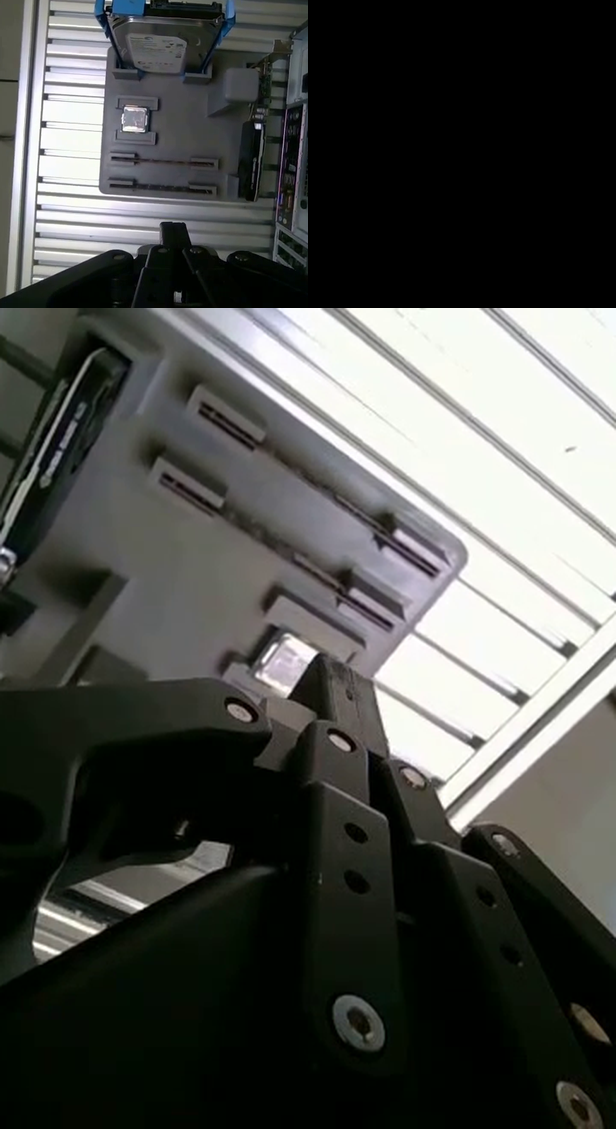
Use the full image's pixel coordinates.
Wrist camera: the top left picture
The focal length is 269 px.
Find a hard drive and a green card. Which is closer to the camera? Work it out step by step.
Hard drive: pixel (164, 43), depth ~ 26.6 cm
Green card: pixel (252, 166), depth ~ 30.0 cm
Depths: 26.6 < 30.0
Closer to the camera: hard drive
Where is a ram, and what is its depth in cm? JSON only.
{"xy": [164, 162], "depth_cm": 36.9}
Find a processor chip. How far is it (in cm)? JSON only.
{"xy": [133, 119], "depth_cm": 35.9}
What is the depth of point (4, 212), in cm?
114.9
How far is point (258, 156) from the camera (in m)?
0.298
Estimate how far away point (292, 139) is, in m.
0.343
